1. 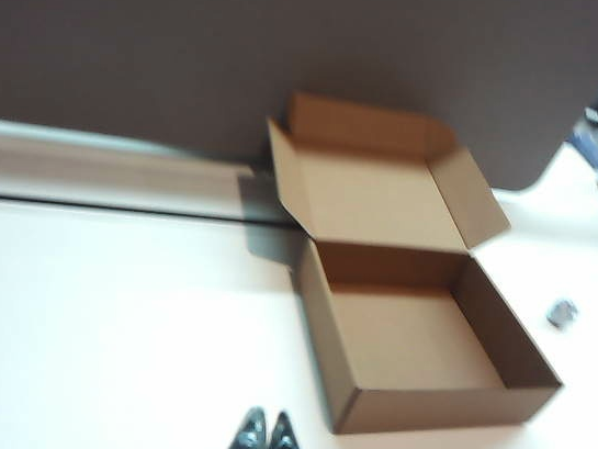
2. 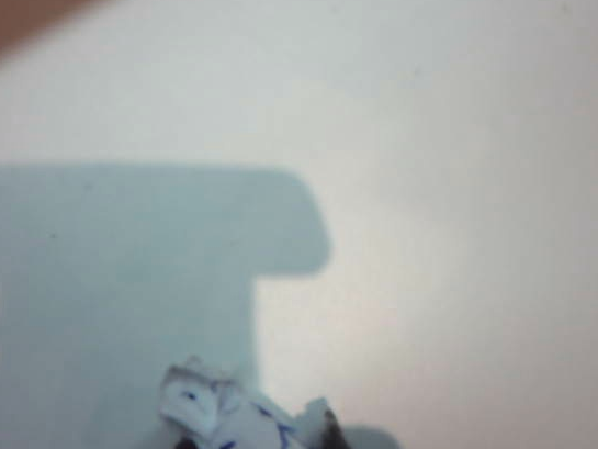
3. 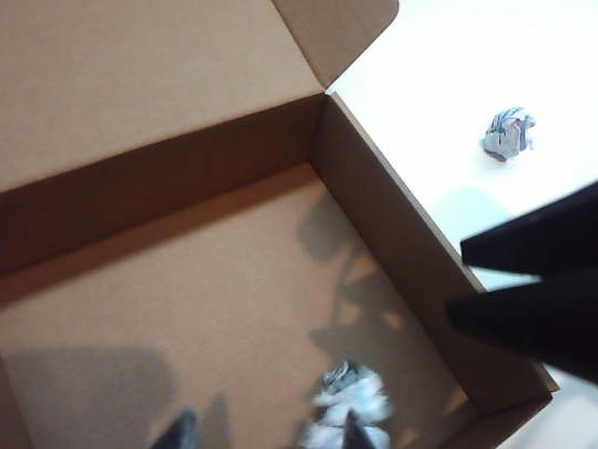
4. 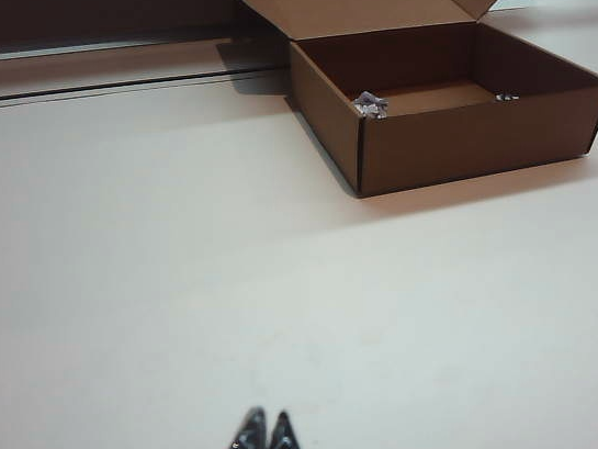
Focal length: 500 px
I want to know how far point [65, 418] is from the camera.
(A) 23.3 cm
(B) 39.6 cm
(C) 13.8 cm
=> A
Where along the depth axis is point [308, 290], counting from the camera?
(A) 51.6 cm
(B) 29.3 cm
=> B
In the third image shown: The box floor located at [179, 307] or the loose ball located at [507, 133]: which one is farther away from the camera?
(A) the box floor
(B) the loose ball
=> B
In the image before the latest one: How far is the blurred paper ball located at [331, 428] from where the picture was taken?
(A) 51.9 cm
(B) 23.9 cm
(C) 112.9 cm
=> B
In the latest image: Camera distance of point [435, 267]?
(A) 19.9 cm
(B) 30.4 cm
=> B
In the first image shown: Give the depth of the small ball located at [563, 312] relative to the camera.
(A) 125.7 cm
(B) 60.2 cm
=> B
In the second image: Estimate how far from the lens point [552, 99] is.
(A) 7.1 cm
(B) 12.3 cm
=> B
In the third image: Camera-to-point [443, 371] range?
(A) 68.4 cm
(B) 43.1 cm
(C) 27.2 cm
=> C
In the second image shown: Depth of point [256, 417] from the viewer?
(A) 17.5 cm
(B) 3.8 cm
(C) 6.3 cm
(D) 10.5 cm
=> D
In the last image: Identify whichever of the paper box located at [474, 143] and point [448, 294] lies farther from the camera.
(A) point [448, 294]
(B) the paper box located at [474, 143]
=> B
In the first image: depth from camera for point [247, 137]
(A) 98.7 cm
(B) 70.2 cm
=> B
